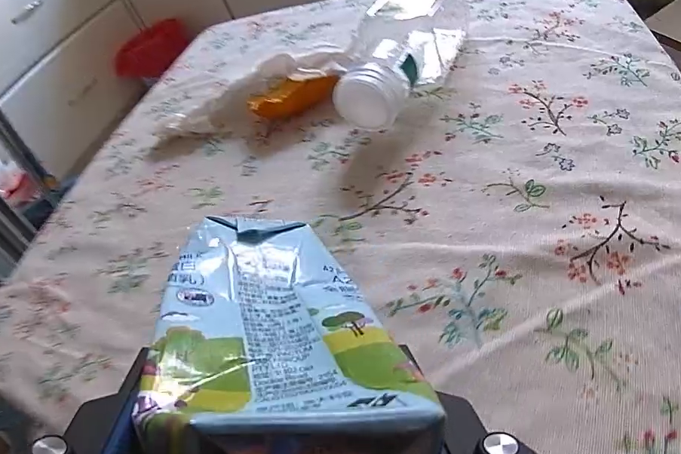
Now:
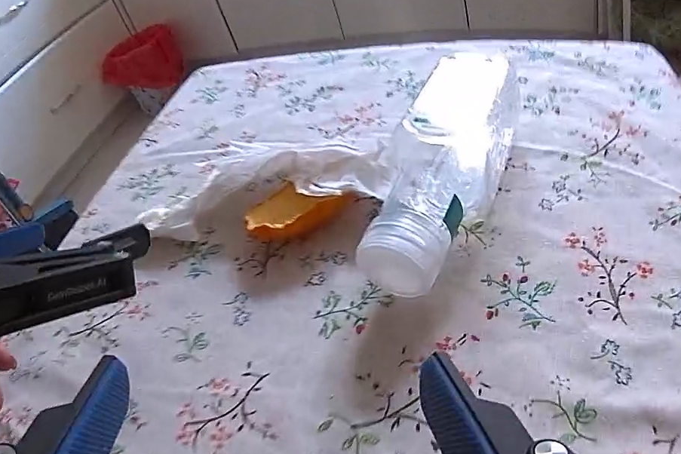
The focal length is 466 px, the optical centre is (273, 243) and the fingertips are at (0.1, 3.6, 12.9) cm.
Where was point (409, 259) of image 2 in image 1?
[374, 89]
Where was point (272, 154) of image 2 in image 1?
[269, 59]
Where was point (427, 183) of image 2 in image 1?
[386, 46]
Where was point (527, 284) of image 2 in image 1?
[478, 118]
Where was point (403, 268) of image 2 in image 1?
[370, 99]
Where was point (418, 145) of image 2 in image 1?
[380, 25]
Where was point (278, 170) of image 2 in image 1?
[275, 71]
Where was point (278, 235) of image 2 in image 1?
[278, 113]
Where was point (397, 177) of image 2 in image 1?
[366, 52]
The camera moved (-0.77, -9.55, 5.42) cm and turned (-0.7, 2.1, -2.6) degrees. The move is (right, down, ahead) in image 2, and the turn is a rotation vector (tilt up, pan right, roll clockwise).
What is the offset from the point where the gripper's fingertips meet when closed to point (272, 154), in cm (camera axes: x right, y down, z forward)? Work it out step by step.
Same point in image 1: (269, 59)
Lens distortion: too large to triangulate
Depth by eye ≈ 29.2 cm
Right of the camera = (x − centre x) × depth / focal length = (272 − 273) × 29.2 / 466 = -0.1 cm
Down from the camera = (y − centre y) × depth / focal length = (154 − 243) × 29.2 / 466 = -5.6 cm
From the fingertips = (right, down, depth) − fingertips = (-0.1, -5.6, 29.2) − (0.1, 3.6, 12.9) = (-0.2, -9.2, 16.3) cm
Between the fingers? no
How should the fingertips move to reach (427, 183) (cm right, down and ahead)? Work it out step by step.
Same point in image 1: (386, 46)
Lens distortion: too large to triangulate
Depth by eye ≈ 21.7 cm
Right of the camera ≈ 7.5 cm
Down from the camera ≈ -2.9 cm
From the fingertips = (right, down, depth) − fingertips = (7.5, -2.9, 21.7) − (0.1, 3.6, 12.9) = (7.4, -6.5, 8.8) cm
Between the fingers? no
